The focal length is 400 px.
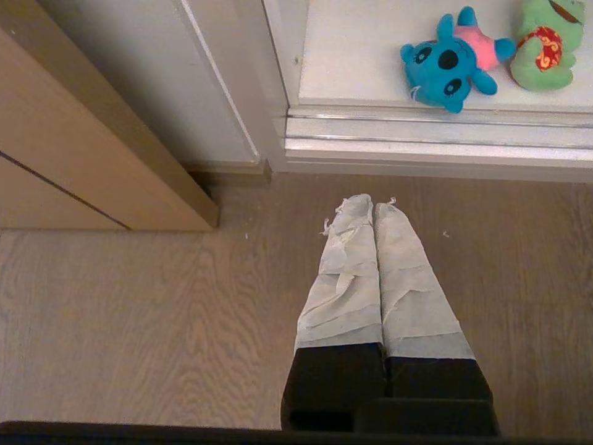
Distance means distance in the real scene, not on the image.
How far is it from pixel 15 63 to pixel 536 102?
749 millimetres

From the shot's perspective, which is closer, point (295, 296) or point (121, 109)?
point (121, 109)

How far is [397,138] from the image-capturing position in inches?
28.08

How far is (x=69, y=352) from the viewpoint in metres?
0.727

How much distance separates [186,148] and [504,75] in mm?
585

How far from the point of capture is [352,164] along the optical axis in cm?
75.4

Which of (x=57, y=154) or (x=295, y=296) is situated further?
(x=295, y=296)

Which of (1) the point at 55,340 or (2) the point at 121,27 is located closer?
(2) the point at 121,27

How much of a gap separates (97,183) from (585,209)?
31.91 inches

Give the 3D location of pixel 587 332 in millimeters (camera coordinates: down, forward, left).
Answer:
(185, 627, -486)

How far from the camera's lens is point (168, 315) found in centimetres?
72.5

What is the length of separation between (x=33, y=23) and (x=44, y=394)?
0.631 m

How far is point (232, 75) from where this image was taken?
1.694ft

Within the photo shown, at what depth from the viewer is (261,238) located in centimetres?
75.5

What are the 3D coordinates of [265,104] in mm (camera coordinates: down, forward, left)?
(-174, 599, 45)

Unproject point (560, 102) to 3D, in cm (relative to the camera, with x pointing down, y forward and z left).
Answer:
(-21.7, 68.4, -47.5)

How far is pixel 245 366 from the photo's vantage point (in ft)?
2.227

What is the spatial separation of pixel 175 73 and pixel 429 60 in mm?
397

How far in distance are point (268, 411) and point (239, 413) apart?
1.87 inches

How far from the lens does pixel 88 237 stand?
2.619 feet

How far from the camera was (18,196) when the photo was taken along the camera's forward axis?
628 millimetres
